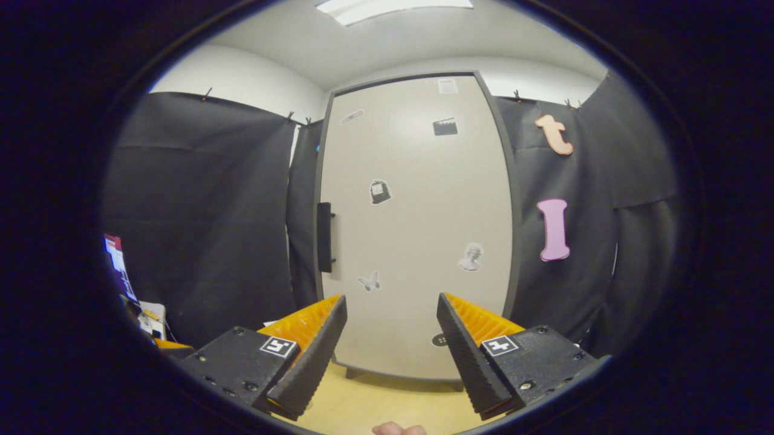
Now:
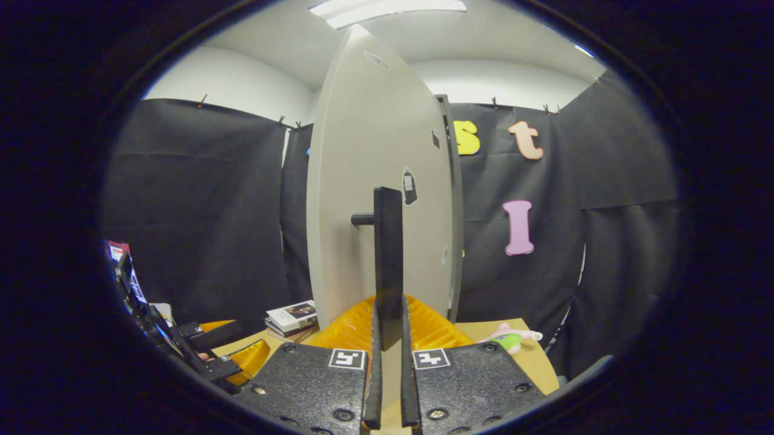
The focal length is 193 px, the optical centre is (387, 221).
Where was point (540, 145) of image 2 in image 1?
[569, 140]
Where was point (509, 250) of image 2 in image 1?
[544, 255]
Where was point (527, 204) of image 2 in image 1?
[562, 203]
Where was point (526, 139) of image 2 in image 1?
[554, 134]
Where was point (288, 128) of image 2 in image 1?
[297, 124]
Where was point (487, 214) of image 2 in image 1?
[521, 215]
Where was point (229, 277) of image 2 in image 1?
[227, 282]
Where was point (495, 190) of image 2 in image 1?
[528, 188]
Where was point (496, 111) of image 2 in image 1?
[519, 104]
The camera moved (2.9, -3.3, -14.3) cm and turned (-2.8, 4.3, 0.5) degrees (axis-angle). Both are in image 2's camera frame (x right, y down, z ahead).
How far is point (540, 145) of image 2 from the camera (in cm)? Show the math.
Match in image 1: (569, 140)
Lens distortion: too large to triangulate
Estimated depth: about 77.5 cm
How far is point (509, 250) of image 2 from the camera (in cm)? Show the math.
Match in image 1: (544, 255)
Lens distortion: too large to triangulate
Estimated depth: about 86.2 cm
